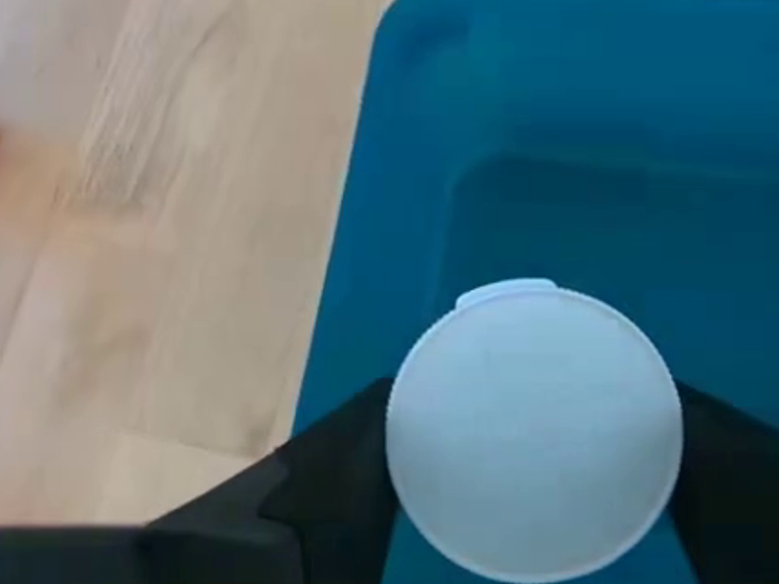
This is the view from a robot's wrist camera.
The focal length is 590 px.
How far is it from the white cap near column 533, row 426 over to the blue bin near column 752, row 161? Roughly 12.8 centimeters.
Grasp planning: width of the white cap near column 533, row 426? Roughly 4.4 centimeters.
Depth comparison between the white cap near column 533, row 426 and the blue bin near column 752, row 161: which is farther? The blue bin.
